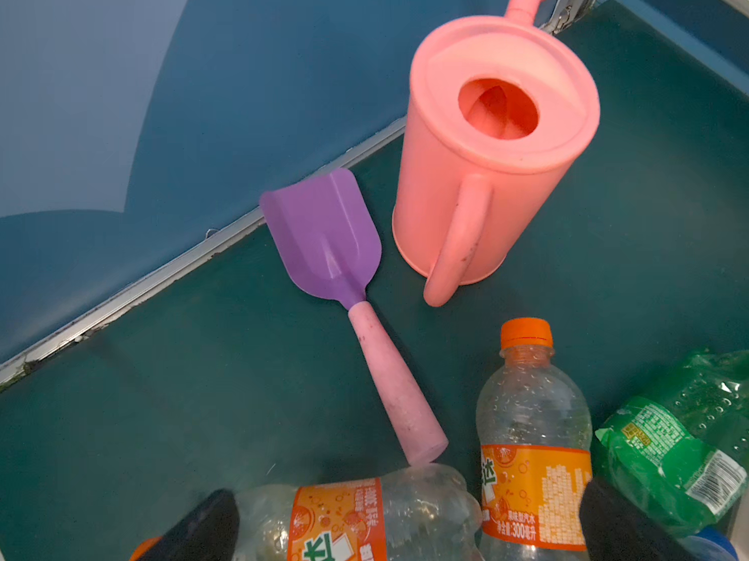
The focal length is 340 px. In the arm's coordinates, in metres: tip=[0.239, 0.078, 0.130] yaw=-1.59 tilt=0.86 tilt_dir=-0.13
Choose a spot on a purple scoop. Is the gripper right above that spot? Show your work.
Purple scoop: pixel (317, 216)
Going straight down, the gripper lands at: (380, 487)
Gap right in the image: about -0.047 m
Gap up in the image: about 0.164 m
Image right, in the arm's axes = (cos(yaw), sin(yaw)) = (cos(-1.59), sin(-1.59)) = (-0.019, -1.000)
Image up, in the arm's axes = (-sin(yaw), cos(yaw)) = (1.000, -0.019)
Move = gap right * image right + gap up * image up = -0.047 * (-0.019, -1.000) + 0.164 * (1.000, -0.019) = (0.165, 0.044) m
New position = tip + move = (0.239, 0.078) + (0.165, 0.044) = (0.404, 0.122) m
Distance to move = sqrt(0.165^2 + 0.044^2) = 0.171 m
Lined up (within 0.02 m)? 0.171 >= 0.02, so no
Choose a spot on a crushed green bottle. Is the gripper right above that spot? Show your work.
Crushed green bottle: pixel (681, 447)
Going straight down, the gripper lands at: (380, 487)
Gap right in the image: about 0.178 m
Gap up in the image: about 0.016 m
Image right, in the arm's axes = (cos(yaw), sin(yaw)) = (cos(-1.59), sin(-1.59)) = (-0.019, -1.000)
Image up, in the arm's axes = (-sin(yaw), cos(yaw)) = (1.000, -0.019)
Move = gap right * image right + gap up * image up = 0.178 * (-0.019, -1.000) + 0.016 * (1.000, -0.019) = (0.013, -0.178) m
New position = tip + move = (0.239, 0.078) + (0.013, -0.178) = (0.252, -0.100) m
Distance to move = sqrt(0.013^2 + (-0.178)^2) = 0.178 m
Lined up (within 0.02 m)? 0.178 >= 0.02, so no
